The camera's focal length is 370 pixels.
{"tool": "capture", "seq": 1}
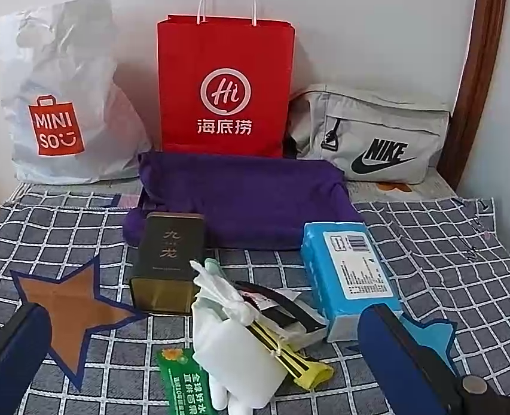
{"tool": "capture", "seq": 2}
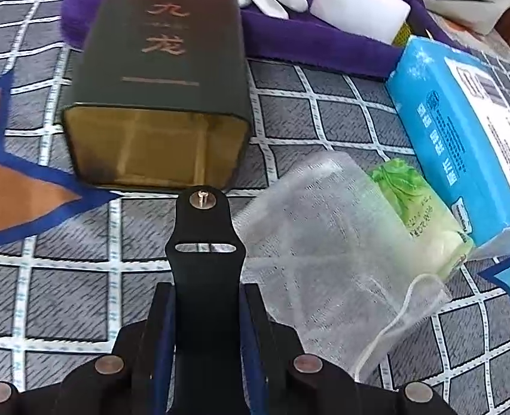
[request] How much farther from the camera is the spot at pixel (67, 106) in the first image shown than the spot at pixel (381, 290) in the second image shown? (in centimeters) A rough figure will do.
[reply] 31
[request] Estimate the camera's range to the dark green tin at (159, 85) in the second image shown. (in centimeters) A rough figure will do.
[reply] 14
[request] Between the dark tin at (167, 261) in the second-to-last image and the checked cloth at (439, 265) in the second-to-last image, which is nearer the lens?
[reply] dark tin
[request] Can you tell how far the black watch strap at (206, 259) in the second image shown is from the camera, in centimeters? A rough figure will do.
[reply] 11
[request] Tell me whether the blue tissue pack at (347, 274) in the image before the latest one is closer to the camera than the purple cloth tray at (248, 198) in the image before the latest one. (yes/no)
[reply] Yes.
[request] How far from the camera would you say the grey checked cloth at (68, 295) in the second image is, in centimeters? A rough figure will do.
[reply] 15
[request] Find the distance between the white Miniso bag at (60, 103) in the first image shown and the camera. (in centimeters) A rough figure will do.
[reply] 48
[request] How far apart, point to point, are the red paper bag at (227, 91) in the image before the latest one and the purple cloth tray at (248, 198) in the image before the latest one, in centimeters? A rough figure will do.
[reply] 19
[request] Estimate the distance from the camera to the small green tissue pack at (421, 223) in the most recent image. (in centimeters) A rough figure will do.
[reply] 19
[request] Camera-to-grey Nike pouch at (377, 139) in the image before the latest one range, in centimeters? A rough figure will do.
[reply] 68
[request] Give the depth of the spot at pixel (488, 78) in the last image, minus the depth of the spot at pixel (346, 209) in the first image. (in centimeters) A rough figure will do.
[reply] -35
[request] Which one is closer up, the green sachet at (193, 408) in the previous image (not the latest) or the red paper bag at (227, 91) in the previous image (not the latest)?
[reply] green sachet
